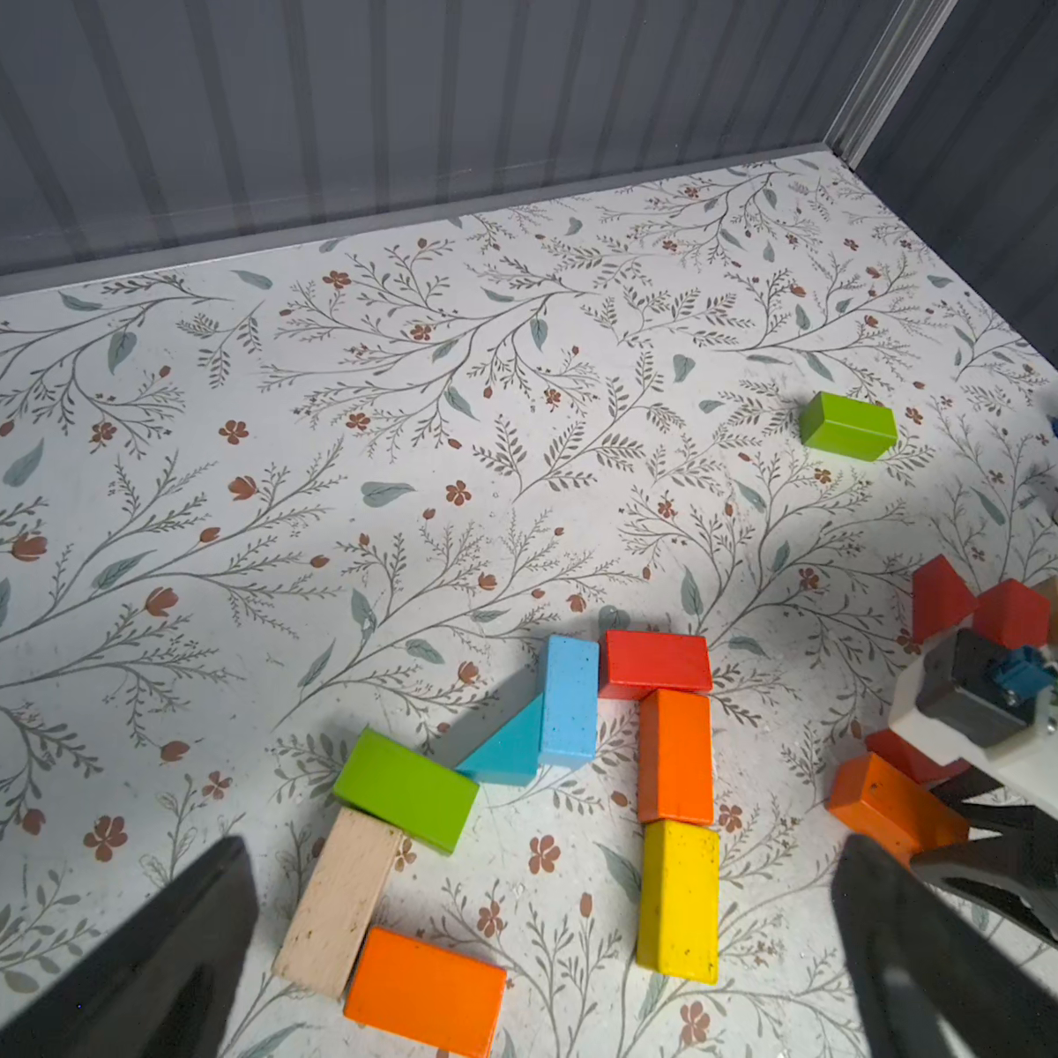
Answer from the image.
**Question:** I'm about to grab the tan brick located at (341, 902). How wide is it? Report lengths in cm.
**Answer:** Approximately 3 cm

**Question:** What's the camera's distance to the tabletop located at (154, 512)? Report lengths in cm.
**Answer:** Approximately 33 cm

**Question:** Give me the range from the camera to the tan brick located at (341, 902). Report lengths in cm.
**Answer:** Approximately 24 cm

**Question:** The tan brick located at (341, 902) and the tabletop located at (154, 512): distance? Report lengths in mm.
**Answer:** Approximately 222 mm

